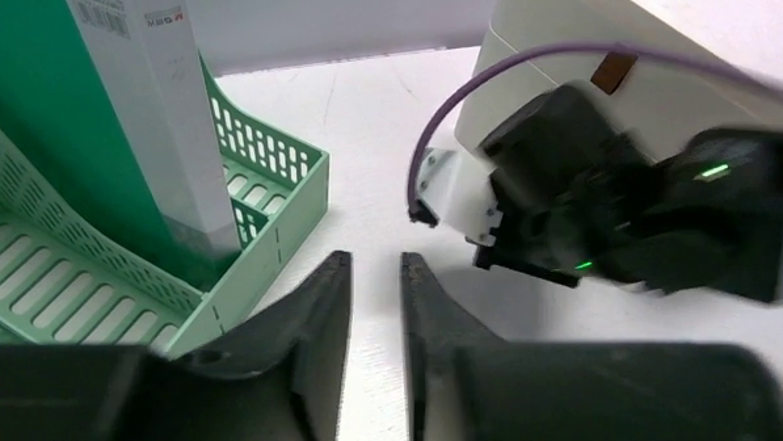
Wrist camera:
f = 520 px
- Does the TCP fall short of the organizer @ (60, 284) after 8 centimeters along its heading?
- Yes
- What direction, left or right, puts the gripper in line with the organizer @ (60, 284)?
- Left
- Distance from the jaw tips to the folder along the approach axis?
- 12.8 centimeters
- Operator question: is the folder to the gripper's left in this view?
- Yes
